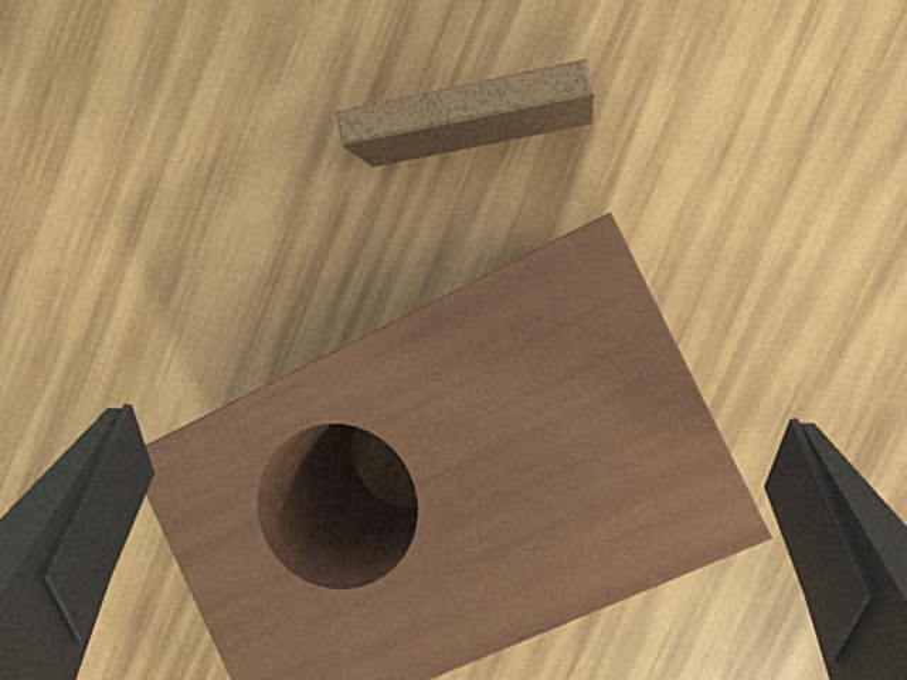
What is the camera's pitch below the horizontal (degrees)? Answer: ~80°
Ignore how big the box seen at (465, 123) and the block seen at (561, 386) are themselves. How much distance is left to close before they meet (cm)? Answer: ~3 cm
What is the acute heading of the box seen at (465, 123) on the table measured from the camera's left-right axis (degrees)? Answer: ~9°
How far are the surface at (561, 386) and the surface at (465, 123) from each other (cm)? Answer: ~8 cm
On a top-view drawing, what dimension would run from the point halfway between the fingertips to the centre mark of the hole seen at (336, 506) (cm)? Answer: ~4 cm
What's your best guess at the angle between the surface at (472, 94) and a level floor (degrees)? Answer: ~0°
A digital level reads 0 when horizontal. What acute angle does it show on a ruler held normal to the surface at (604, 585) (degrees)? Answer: ~90°
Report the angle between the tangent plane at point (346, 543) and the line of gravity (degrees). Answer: ~0°
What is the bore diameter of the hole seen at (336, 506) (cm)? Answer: ~4 cm
